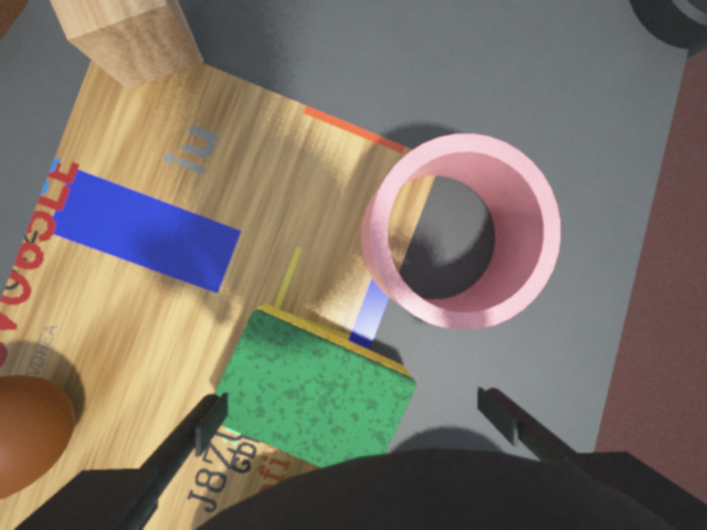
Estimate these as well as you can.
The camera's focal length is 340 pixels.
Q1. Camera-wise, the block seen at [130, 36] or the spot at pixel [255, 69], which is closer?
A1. It looks like the block seen at [130, 36] is nearer.

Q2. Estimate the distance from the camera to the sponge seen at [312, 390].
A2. I'd estimate 17.7 centimetres.

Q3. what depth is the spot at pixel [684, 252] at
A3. That's 97.5 centimetres.

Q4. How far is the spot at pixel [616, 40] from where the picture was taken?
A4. It's 21.4 centimetres away.

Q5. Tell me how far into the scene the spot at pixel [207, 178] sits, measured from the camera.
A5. It's about 19.7 centimetres away.

